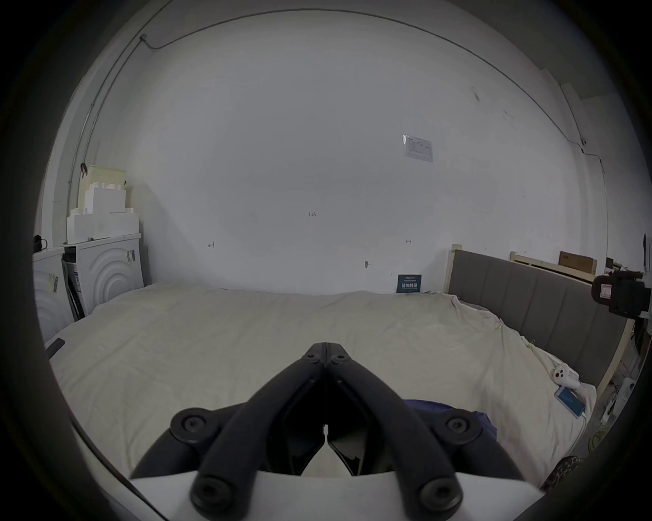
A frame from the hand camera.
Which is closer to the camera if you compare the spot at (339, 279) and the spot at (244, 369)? The spot at (244, 369)
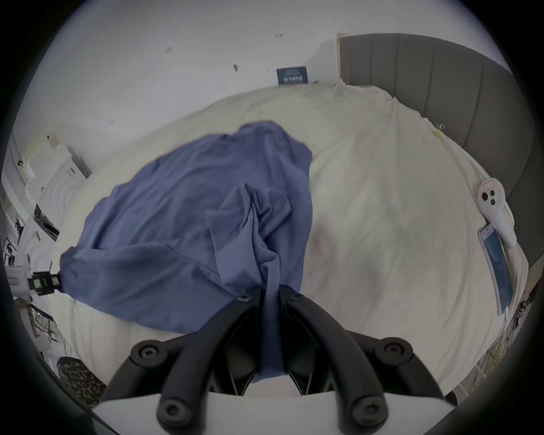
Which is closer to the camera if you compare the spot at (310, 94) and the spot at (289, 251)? The spot at (289, 251)
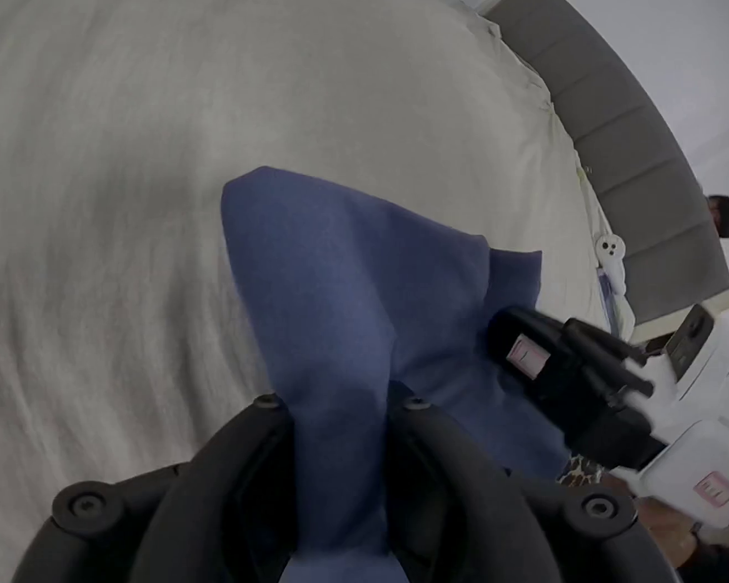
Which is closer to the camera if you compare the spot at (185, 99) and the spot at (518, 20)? The spot at (185, 99)
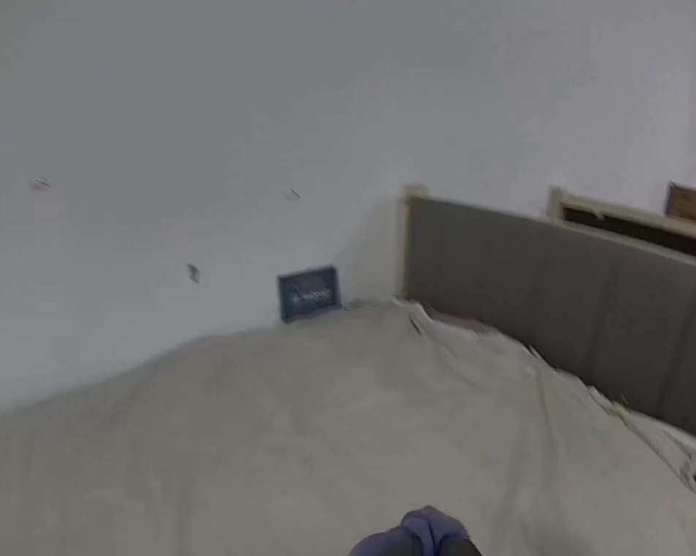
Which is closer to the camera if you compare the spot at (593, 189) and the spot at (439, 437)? The spot at (439, 437)
